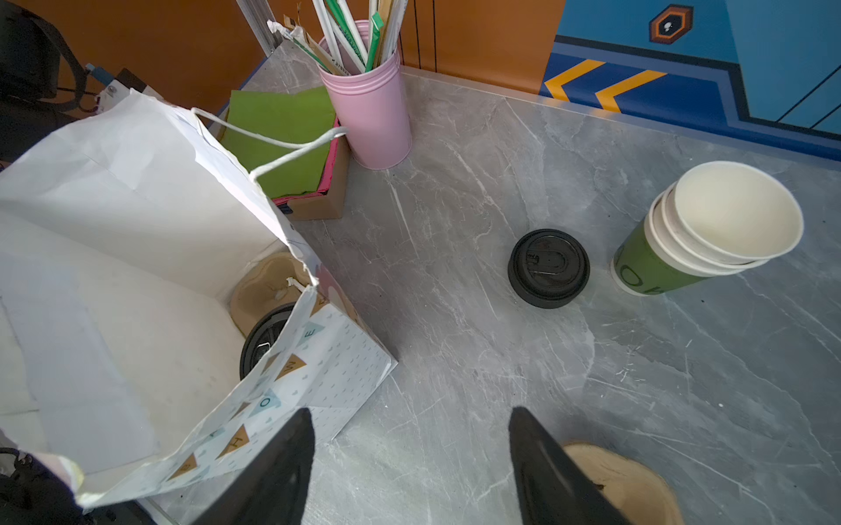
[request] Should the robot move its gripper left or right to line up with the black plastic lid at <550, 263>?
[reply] Right
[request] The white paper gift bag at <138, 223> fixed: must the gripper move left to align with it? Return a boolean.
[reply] True
